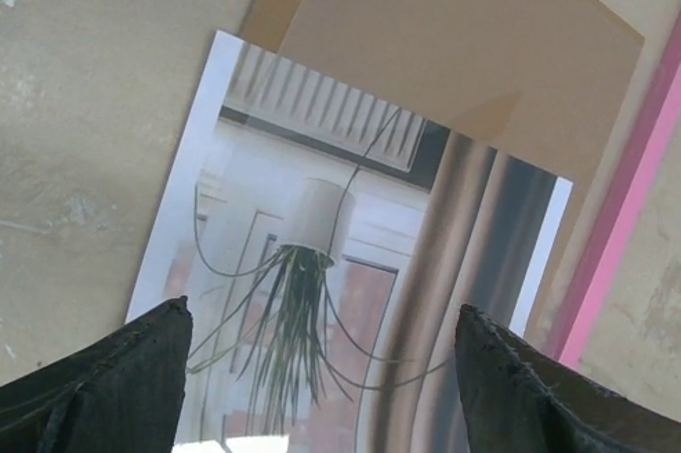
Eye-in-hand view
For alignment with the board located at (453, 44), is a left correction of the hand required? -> no
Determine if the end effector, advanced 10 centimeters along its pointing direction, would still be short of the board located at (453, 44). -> yes
